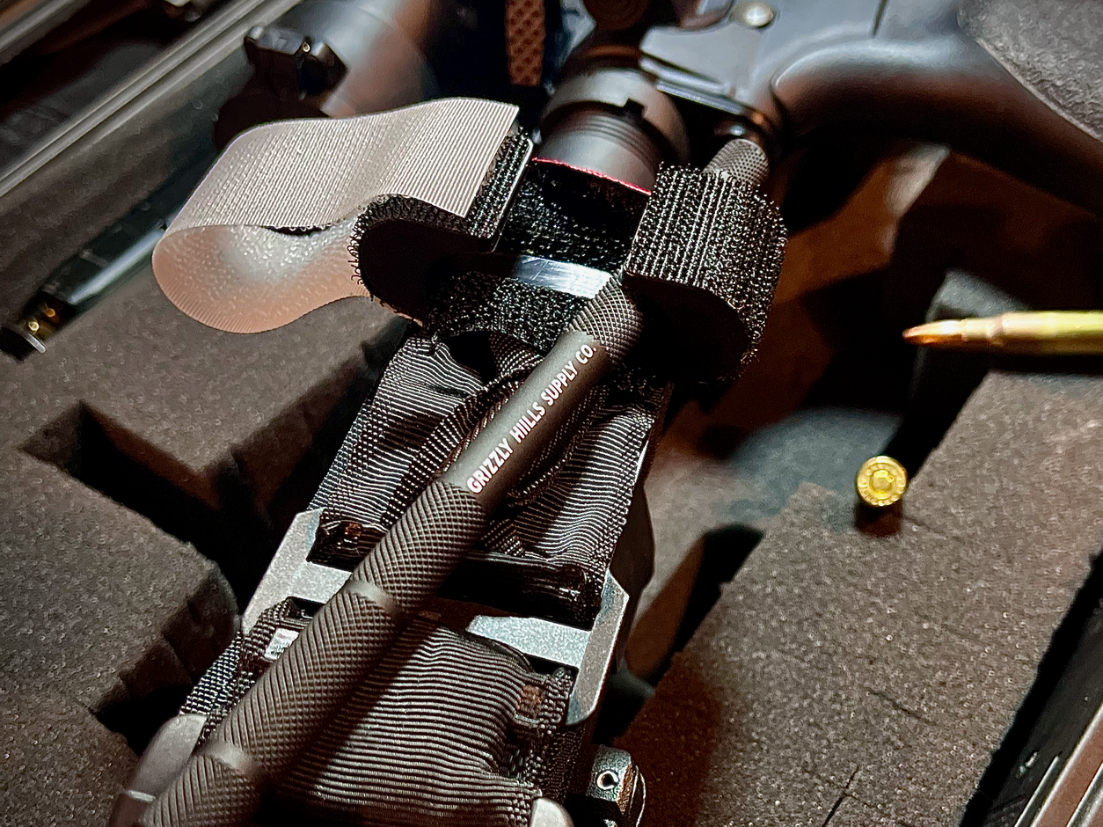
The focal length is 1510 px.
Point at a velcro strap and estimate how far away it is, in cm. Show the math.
Location: (319, 206)
Edge pixels: (162, 288), (513, 105)
Size in pixels = sqrt((513 - 162)^2 + (288 - 105)^2) = 396 px
Actual size ≈ 6.2 cm
Distance = focal length * actual size / size in pixels = 1510 * 6.2 / 396 = 23.6 cm
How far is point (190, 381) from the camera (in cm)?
28.5
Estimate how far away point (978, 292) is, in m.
0.303
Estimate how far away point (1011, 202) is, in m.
0.323
